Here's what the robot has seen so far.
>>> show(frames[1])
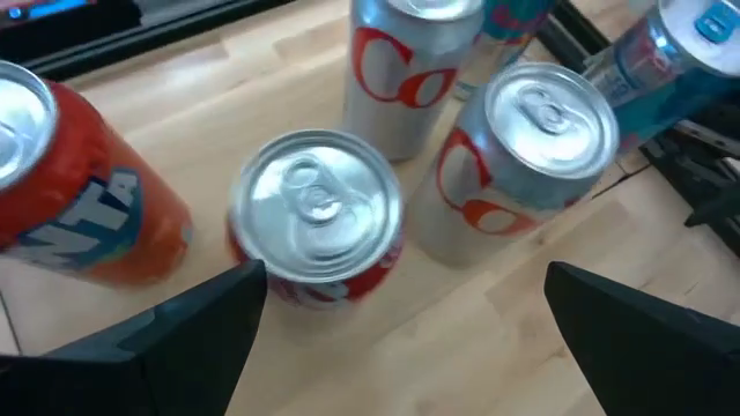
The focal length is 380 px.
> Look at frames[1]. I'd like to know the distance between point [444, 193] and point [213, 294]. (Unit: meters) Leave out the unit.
0.127
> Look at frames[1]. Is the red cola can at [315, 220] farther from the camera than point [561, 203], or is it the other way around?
point [561, 203]
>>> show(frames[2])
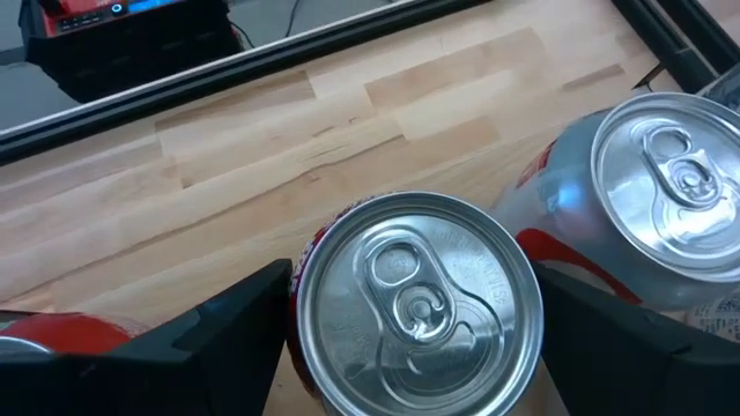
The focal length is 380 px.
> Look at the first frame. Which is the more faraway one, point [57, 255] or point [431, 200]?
point [431, 200]
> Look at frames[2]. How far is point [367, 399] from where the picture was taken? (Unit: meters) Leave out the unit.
0.081
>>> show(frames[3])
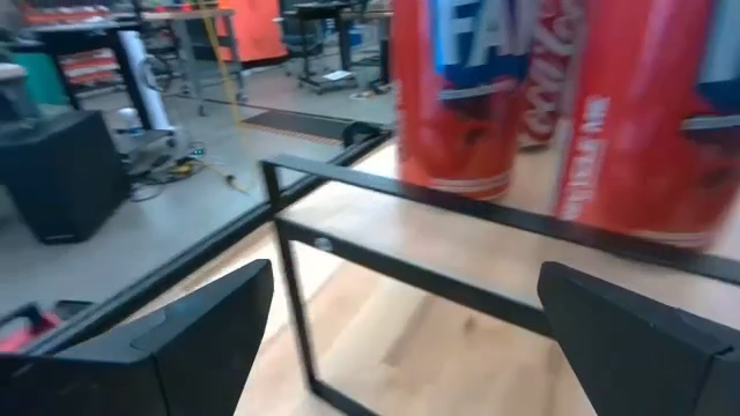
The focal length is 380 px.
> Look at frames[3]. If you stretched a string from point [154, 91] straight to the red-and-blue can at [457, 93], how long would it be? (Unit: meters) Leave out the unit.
3.737
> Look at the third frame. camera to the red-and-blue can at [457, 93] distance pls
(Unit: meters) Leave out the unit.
0.158
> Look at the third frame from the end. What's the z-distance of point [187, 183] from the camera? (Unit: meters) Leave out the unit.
0.246
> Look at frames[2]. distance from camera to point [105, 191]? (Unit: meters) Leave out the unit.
0.375
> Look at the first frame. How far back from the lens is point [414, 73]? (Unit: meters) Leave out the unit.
0.177
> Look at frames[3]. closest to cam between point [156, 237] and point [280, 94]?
point [156, 237]
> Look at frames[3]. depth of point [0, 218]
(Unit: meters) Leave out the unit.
2.353
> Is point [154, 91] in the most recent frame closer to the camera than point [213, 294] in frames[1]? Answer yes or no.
no
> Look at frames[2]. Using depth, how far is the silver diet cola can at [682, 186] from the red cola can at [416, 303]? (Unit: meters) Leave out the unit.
0.077
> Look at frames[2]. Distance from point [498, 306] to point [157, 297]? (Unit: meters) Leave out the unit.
0.350
